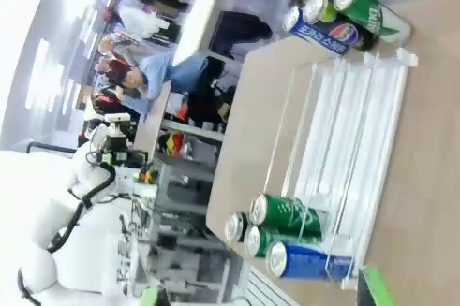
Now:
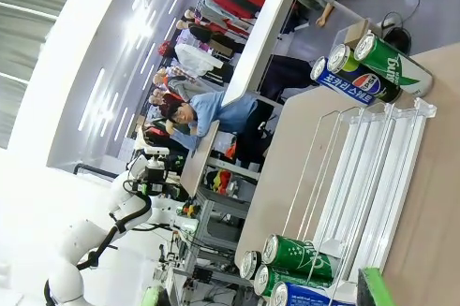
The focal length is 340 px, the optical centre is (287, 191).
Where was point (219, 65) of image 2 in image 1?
[165, 25]
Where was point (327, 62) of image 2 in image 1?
[302, 13]
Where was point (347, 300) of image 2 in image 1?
[342, 254]
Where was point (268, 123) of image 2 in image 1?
[221, 80]
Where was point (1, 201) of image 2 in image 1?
out of view
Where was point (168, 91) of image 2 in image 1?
[113, 57]
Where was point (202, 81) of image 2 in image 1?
[147, 44]
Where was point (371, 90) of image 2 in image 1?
[348, 40]
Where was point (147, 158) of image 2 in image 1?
[107, 126]
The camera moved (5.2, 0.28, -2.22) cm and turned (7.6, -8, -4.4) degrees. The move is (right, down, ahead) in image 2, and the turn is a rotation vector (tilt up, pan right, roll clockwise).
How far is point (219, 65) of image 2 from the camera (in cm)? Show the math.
Match in image 1: (165, 25)
Lens distortion: too large to triangulate
Depth by eye ≈ 435.3 cm
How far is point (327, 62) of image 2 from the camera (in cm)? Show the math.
Match in image 1: (302, 13)
Lens distortion: too large to triangulate
Depth by eye ≈ 60.2 cm
